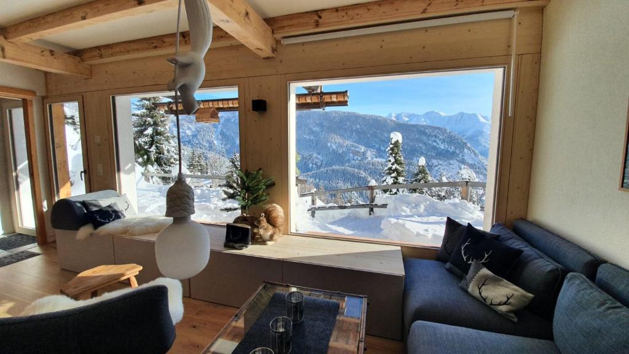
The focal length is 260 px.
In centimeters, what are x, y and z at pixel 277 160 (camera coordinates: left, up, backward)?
(42, 19, -300)

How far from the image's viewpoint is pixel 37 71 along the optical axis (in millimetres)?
3945

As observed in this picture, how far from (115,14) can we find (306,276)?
274 centimetres

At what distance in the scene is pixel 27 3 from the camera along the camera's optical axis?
234 centimetres

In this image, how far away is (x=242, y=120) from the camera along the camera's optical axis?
3086 millimetres

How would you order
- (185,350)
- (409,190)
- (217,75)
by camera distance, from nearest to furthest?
(185,350) < (217,75) < (409,190)

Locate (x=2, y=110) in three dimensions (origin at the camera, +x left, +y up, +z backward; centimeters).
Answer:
(488, 104, -413)

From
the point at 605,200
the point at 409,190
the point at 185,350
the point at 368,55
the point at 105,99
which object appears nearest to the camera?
the point at 605,200

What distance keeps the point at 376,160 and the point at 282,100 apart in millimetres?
2909

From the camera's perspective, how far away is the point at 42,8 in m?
2.44

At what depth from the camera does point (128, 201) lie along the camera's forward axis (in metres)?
3.62

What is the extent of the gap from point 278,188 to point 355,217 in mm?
2468

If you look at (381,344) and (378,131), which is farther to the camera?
(378,131)

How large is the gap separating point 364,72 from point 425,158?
2889 millimetres

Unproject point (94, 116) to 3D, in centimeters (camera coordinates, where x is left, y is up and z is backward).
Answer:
(316, 87, -380)

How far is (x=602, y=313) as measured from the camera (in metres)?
1.14

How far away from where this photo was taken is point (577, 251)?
5.16ft

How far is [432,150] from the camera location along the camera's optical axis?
4.85 metres

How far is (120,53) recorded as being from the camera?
329cm

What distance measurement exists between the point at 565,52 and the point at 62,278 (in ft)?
17.2

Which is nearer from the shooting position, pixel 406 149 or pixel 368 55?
pixel 368 55

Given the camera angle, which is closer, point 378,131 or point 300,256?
point 300,256

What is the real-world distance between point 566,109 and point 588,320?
1.46 meters
